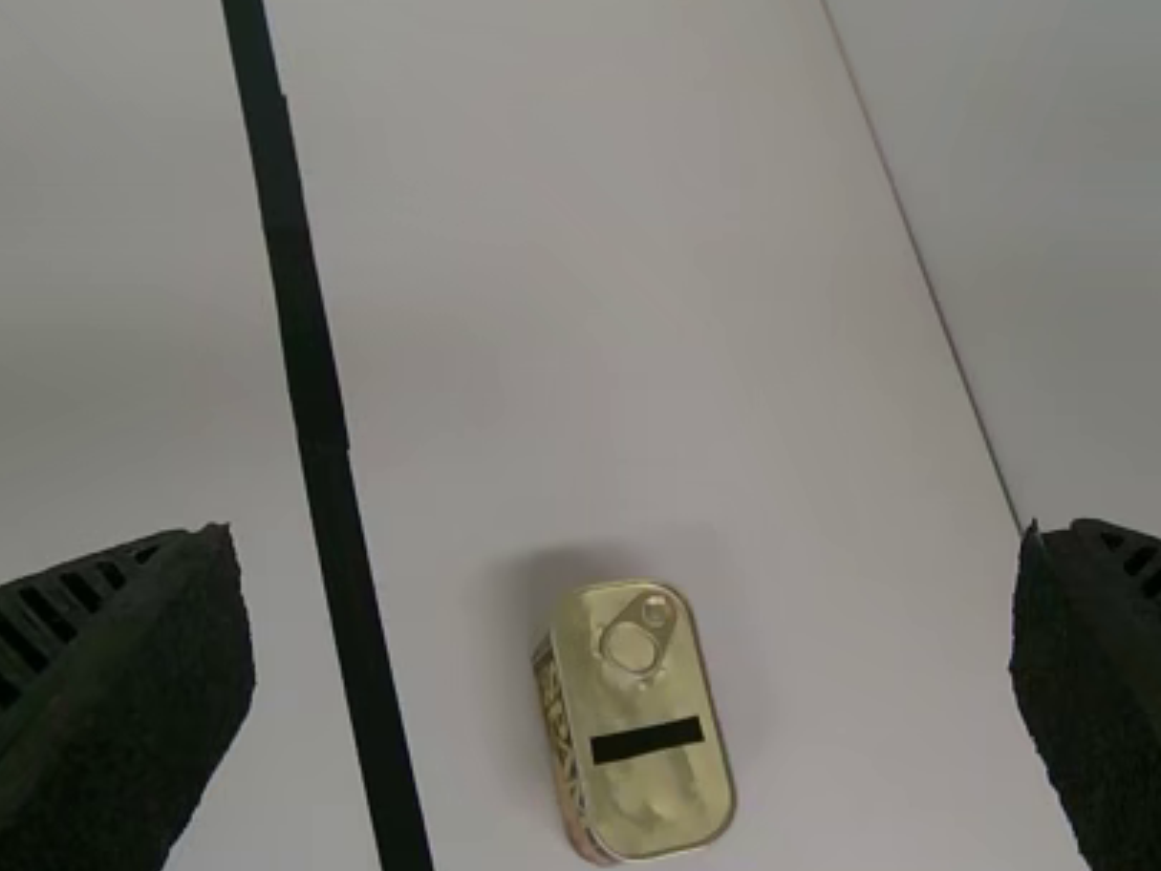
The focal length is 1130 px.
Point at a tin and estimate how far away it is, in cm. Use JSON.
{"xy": [617, 663], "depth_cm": 41.4}
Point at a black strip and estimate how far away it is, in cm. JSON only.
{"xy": [397, 812], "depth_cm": 41.3}
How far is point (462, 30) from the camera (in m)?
0.556
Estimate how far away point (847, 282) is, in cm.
57.4
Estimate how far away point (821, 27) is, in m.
0.637
